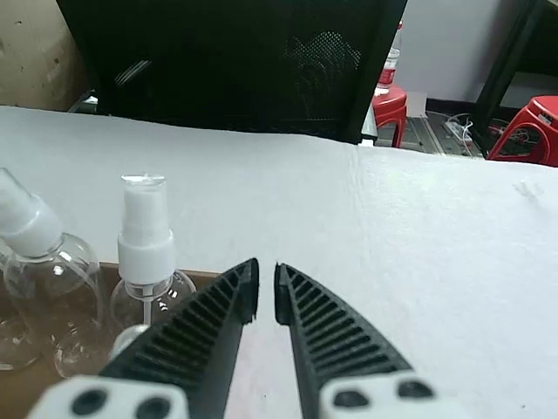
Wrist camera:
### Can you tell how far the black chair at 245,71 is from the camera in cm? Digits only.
58.8

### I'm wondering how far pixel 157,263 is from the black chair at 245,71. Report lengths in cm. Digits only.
47.7

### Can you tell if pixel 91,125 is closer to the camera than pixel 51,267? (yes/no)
no

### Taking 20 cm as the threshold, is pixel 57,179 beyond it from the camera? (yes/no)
yes

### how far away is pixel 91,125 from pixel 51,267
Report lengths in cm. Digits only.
31.4

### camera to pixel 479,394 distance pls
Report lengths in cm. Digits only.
27.0

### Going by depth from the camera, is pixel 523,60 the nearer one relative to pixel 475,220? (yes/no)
no

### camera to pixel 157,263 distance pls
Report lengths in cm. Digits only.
17.1

